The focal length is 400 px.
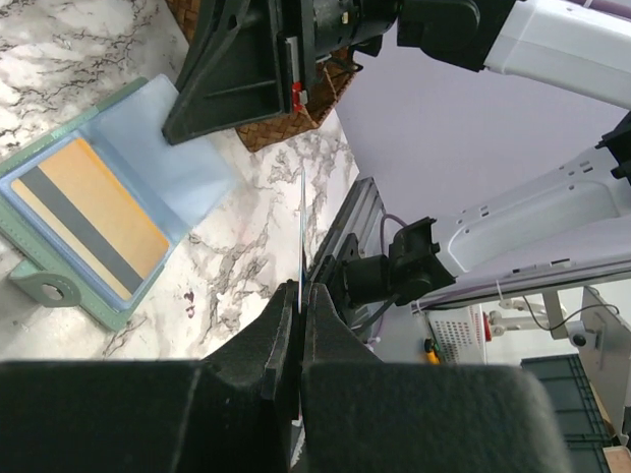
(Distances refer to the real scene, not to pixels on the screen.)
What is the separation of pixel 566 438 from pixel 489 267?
195.6cm

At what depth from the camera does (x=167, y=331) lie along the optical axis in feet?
0.888

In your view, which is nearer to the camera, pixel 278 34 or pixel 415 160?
pixel 278 34

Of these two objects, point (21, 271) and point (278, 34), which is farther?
point (278, 34)

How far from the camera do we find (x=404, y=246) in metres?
0.495

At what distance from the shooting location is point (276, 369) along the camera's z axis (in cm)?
7.2

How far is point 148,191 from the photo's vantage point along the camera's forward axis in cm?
27.6

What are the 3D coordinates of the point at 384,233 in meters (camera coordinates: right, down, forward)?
(0.139, -0.006, 0.803)

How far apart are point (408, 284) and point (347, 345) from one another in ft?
1.316

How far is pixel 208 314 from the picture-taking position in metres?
0.310

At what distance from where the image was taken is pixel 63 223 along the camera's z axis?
8.53 inches

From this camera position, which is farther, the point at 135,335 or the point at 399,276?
the point at 399,276

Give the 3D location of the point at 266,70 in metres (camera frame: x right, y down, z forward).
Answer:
(-0.033, -0.110, 0.265)

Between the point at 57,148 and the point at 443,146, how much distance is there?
2.111 ft

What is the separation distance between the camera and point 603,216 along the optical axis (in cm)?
38.2

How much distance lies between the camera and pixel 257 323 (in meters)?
0.101

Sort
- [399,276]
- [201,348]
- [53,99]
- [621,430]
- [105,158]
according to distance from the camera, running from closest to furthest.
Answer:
[53,99]
[105,158]
[201,348]
[399,276]
[621,430]

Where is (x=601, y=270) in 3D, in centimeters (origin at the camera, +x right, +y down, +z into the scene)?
(53.7, 6.3, 73.0)

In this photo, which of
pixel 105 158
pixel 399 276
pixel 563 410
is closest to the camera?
pixel 105 158

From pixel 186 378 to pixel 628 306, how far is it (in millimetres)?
1098

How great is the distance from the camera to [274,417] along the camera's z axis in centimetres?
6.9

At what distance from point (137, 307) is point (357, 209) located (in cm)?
48.3

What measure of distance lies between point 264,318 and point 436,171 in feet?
2.333
